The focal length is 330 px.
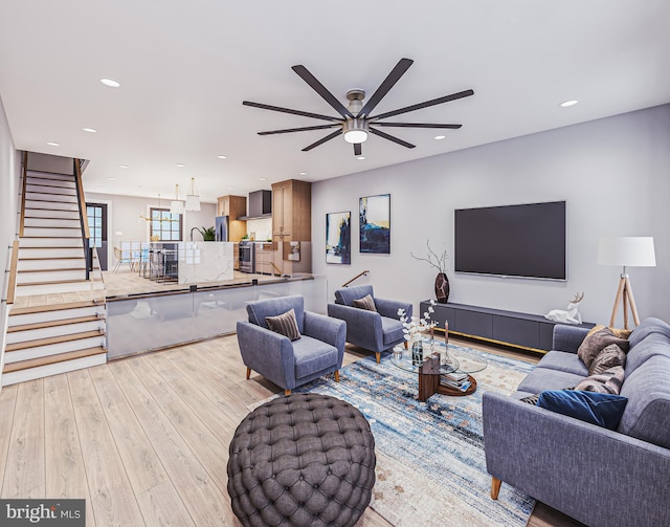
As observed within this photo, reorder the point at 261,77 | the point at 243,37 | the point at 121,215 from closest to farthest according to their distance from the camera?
the point at 243,37 → the point at 261,77 → the point at 121,215

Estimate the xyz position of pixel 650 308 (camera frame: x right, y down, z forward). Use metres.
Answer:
(3.44, 0.49, 3.58)

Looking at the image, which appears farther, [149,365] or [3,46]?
[149,365]

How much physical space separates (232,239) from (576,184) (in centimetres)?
868

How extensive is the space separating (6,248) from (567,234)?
272 inches

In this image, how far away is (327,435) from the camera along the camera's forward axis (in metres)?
1.76

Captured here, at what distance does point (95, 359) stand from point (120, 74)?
3101 mm

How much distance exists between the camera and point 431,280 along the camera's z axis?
215 inches

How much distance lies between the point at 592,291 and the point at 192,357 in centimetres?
498

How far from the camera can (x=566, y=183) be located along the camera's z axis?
13.3 ft

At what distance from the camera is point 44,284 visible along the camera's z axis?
5.15 m

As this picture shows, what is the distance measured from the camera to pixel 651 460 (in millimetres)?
1363

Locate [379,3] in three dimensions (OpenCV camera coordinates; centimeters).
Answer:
(27, -155, 196)

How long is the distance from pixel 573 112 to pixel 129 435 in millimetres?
5244

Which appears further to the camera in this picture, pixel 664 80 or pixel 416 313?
pixel 416 313

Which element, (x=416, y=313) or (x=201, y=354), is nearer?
(x=201, y=354)

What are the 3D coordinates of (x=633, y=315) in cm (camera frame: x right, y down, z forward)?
(294, 52, 324)

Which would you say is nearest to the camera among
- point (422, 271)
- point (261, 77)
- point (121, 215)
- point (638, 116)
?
point (261, 77)

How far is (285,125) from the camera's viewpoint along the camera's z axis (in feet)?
13.0

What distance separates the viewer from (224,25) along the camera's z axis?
85.4 inches

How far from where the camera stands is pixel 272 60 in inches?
101

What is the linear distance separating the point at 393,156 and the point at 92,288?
17.0ft

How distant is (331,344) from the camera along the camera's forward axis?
3.48 m
